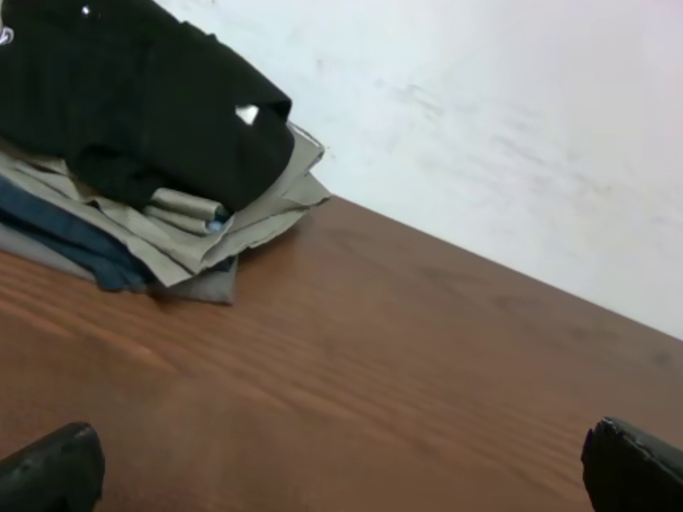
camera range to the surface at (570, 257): 65.3 centimetres
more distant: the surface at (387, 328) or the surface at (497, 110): The surface at (497, 110)
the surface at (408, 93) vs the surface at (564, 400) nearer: The surface at (564, 400)
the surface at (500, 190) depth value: 61.0 centimetres
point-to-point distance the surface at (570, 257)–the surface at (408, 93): 30.2 centimetres
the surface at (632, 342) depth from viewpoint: 63.9 centimetres
